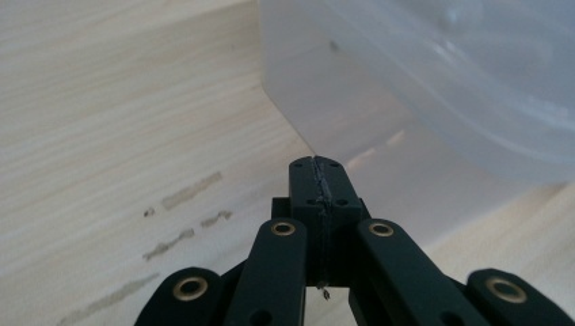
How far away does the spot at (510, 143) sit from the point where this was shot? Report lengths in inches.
8.3 inches.
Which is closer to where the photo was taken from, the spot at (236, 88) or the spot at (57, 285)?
The spot at (57, 285).
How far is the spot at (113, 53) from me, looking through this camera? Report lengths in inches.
9.5 inches.
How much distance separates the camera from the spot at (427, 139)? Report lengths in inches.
8.3 inches.
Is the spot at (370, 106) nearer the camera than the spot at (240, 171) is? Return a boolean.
False
